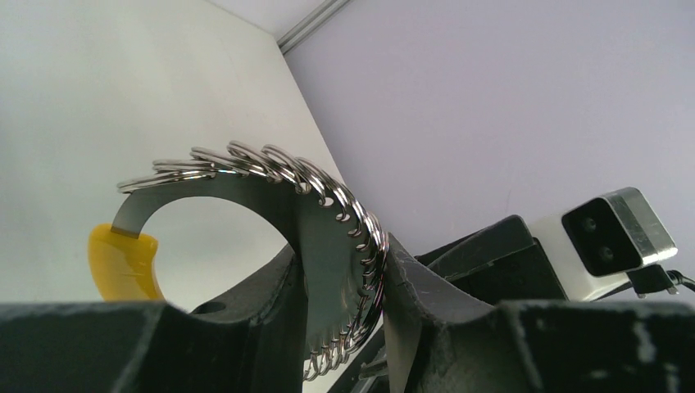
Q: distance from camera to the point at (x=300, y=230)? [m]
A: 0.116 meters
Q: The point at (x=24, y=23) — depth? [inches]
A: 13.8 inches
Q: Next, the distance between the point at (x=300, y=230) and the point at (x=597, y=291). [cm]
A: 19.1 centimeters
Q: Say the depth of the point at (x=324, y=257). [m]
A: 0.122 meters
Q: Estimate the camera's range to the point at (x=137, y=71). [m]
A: 0.444 meters
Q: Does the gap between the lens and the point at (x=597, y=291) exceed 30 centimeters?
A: no
